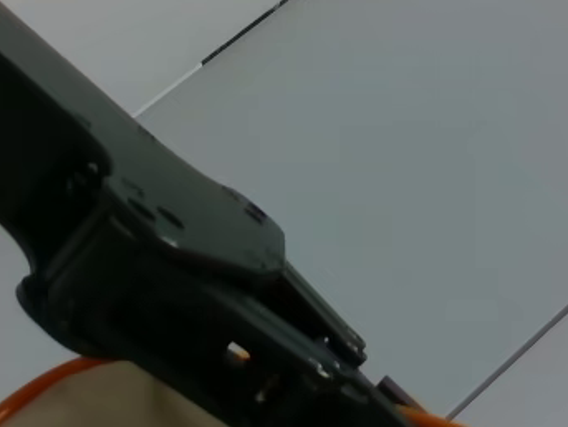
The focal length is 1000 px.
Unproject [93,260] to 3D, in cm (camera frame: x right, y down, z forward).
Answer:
(-3.0, 0.7, 15.7)

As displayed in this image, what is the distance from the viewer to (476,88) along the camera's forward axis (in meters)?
0.74

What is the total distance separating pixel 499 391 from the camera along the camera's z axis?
57.5 cm

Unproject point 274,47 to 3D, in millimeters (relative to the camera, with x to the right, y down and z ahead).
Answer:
(-8, -141, 854)

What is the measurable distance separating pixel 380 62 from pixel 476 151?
13.5 centimetres

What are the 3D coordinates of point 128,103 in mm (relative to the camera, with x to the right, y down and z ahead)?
(-131, -93, 849)

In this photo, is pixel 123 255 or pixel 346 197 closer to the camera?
pixel 123 255

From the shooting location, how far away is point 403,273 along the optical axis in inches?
25.64

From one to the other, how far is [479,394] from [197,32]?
1.388ft

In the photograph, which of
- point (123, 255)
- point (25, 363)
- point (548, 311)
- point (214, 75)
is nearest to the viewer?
point (123, 255)

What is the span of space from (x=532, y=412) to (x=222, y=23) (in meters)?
0.45

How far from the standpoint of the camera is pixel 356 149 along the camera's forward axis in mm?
740

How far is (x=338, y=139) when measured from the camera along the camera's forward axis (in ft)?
2.47

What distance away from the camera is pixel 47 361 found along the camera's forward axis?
703mm

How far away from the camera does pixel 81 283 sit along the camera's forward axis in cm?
15.7

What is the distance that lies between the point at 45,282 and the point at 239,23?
29.02 inches

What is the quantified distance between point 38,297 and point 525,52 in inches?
25.25

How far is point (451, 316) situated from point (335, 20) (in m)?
0.33

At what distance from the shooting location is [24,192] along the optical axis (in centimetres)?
17.3

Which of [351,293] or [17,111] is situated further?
[351,293]

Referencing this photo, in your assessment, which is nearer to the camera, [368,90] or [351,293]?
[351,293]

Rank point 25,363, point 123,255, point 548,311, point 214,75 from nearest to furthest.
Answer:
point 123,255 < point 548,311 < point 25,363 < point 214,75

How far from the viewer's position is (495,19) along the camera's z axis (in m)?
0.78
